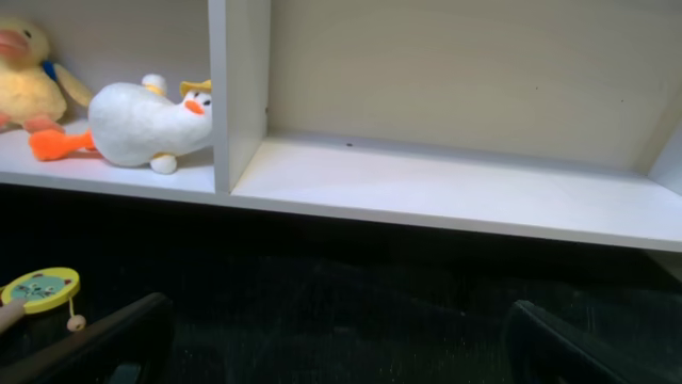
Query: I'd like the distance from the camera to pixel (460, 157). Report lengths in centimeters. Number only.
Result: 46.5
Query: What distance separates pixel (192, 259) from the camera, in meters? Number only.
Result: 0.352
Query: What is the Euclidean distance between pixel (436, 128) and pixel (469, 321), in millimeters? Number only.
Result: 266
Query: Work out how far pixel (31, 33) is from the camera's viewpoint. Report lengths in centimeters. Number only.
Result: 35.6
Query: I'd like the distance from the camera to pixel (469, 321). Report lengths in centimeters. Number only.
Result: 31.5
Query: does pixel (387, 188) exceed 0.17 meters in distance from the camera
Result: yes
